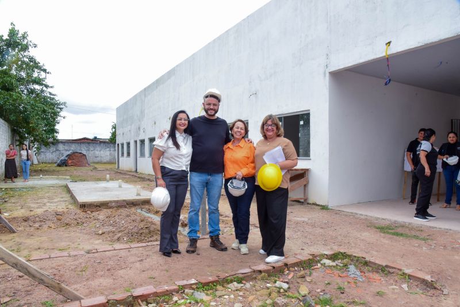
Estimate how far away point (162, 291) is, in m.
2.719
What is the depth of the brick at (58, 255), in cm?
366.4
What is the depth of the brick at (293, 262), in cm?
346.5
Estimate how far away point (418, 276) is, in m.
3.131
